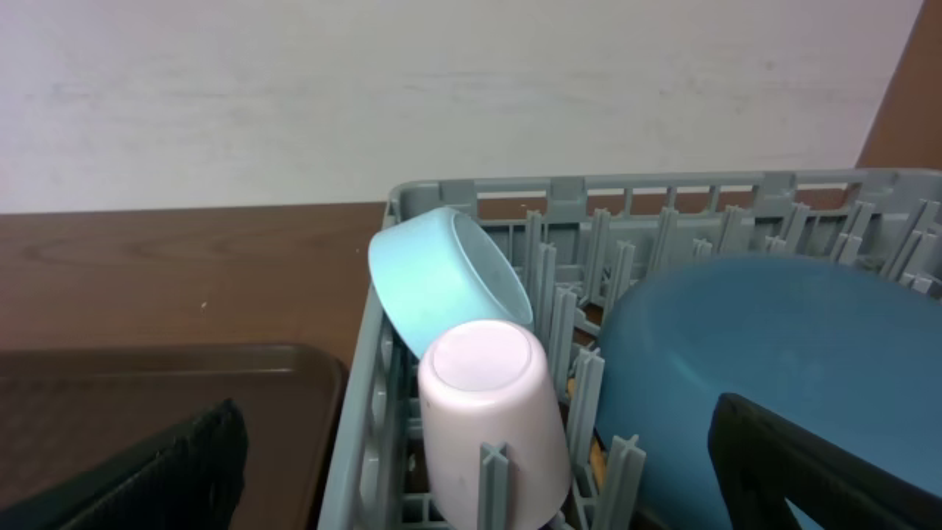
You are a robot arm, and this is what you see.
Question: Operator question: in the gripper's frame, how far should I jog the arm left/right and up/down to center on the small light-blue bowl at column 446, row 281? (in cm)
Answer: The gripper should go 1 centimeter left and 4 centimeters down.

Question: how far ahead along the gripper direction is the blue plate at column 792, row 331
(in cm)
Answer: Looks like 12 centimeters.

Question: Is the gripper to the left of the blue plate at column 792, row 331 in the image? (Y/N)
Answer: Y

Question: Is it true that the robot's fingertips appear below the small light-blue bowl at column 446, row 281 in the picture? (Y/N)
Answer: Y.

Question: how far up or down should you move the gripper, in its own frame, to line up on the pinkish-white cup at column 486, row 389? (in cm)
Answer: The TCP, moving up or down in the end effector's frame to center on the pinkish-white cup at column 486, row 389, needs to go 6 centimeters down.

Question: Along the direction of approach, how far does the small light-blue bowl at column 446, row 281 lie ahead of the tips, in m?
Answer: I'd say 0.15 meters.

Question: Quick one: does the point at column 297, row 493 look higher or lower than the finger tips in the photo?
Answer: The point at column 297, row 493 is lower in the photo.

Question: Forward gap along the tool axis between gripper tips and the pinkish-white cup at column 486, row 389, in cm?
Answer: 8 centimeters ahead.

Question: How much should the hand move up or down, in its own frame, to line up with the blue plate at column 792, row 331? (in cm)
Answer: The up/down offset of the blue plate at column 792, row 331 from the tool axis, in gripper coordinates, is 5 centimeters down.

